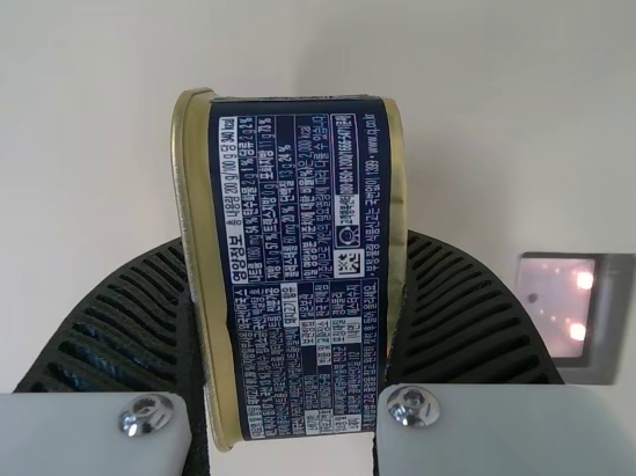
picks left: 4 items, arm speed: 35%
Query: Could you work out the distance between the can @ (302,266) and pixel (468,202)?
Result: ~11.2cm
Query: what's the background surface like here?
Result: It's a plain, smooth, whitish surface.
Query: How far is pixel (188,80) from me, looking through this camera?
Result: Somewhere near 17.7cm.
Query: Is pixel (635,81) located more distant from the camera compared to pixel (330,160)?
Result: yes
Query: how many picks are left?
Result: There are 4 items left to pick.
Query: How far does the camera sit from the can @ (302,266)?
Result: Its depth is about 9.6cm.
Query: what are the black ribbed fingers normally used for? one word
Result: Gripping
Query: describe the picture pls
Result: A gold-edged can with a dark blue label in Korean text is held between two black ribbed gripper fingers over a pale surface, with a small device-like object with a lit pinkish panel off to the right.
